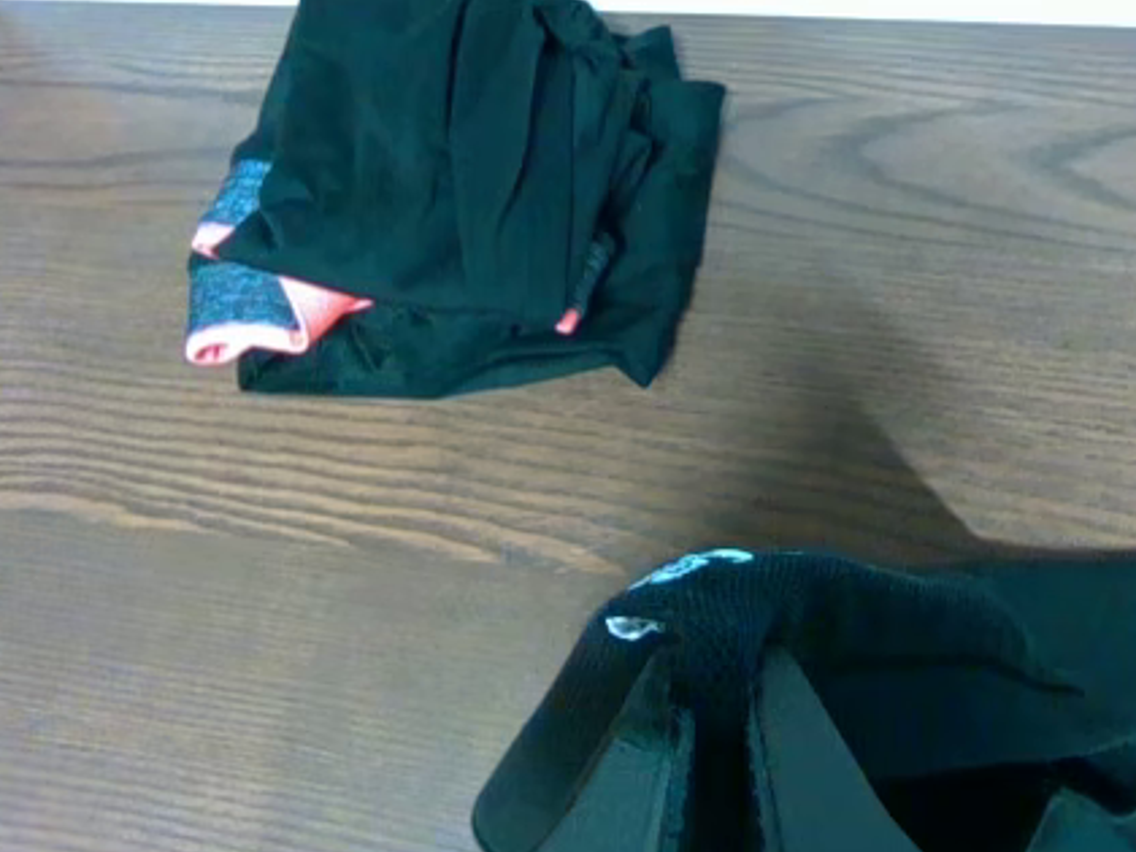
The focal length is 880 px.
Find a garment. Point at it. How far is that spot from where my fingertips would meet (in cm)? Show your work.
Where the fingertips would meet: at (692, 685), depth ~ 9.5 cm
Garment: at (482, 144), depth ~ 39.1 cm
Forward = object depth - fingertip depth = 39.1 - 9.5 = 29.6 cm
Right of the fingertips ~ -9.7 cm
Down from the fingertips ~ -13.6 cm
Straight-line distance = sqrt(forward**2 + right**2 + down**2) = sqrt(29.6**2 + (-9.7)**2 + (-13.6)**2) = 34.0 cm
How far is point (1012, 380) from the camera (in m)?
0.441
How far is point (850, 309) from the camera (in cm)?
46.3
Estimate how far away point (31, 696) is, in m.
0.417
